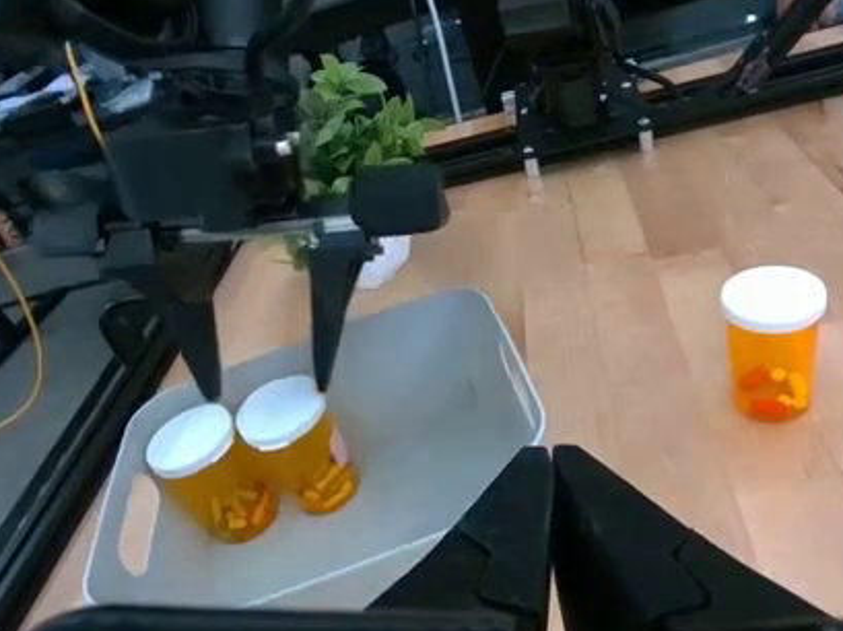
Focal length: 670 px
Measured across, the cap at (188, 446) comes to 46 millimetres.
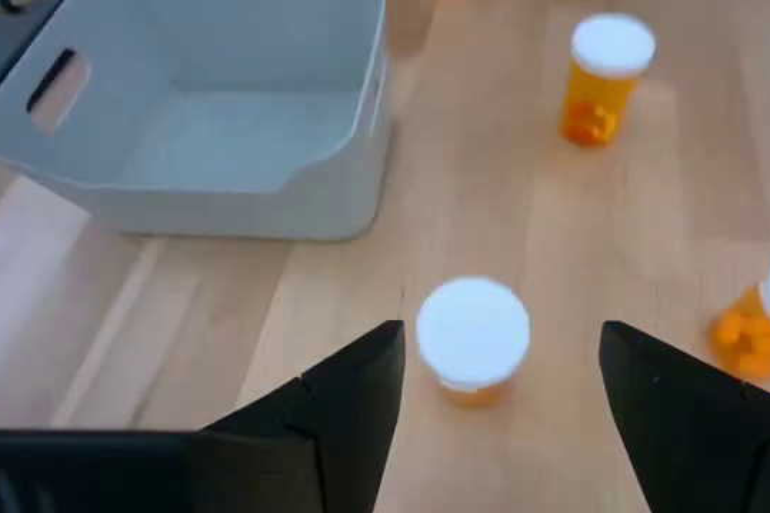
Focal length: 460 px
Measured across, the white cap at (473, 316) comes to 44 millimetres.
